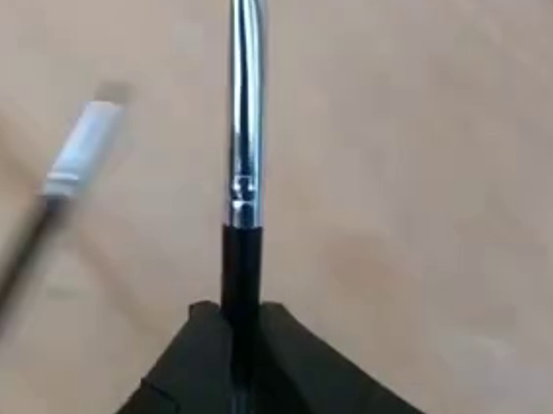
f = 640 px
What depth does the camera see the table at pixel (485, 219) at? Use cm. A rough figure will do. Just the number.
19
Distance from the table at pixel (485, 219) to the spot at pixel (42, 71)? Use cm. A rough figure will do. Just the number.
13
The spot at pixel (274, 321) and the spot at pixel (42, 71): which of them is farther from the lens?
spot at pixel (42, 71)
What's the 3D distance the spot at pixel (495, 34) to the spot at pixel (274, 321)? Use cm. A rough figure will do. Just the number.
13
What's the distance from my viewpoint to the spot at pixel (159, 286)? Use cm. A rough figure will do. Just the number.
18
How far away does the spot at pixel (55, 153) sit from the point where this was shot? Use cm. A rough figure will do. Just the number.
18
